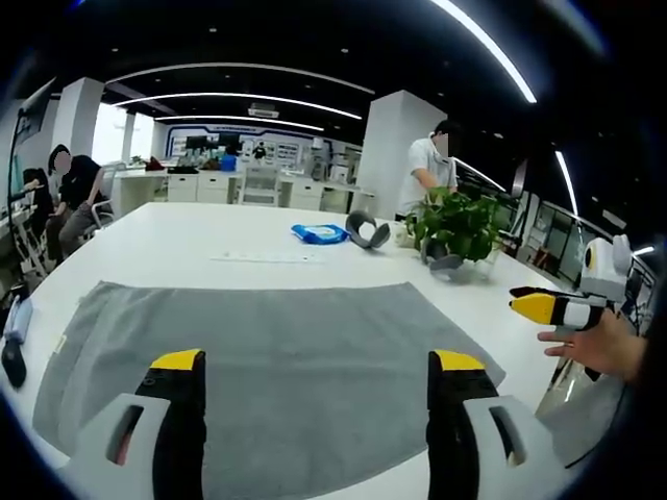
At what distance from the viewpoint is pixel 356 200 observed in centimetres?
372.4

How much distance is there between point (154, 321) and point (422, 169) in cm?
158.0

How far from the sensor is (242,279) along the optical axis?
41.6 cm

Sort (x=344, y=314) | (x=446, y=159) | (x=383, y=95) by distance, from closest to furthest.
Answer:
(x=344, y=314) < (x=446, y=159) < (x=383, y=95)

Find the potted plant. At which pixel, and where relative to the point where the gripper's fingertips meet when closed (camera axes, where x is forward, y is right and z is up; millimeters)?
(459, 224), offset (502, 442, 145)

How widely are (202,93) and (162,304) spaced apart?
18.356ft

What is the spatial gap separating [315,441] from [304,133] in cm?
665.6

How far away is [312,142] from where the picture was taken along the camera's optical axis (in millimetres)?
5818

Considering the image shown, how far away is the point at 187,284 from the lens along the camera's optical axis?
35.3cm

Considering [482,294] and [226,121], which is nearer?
[482,294]

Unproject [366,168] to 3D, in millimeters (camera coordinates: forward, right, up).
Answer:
(3758, 744, 1543)

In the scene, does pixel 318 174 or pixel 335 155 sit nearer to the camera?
pixel 318 174

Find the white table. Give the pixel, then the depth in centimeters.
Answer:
(208, 234), 59.2 centimeters

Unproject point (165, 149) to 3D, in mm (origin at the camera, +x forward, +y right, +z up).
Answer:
(4791, -4812, 3124)

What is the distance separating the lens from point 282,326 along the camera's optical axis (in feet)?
1.034

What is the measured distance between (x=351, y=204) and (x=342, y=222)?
2.977 metres

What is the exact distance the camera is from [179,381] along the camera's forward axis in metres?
0.072

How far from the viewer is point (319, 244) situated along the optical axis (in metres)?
0.685

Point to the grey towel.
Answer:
(271, 365)

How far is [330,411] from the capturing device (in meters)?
0.194
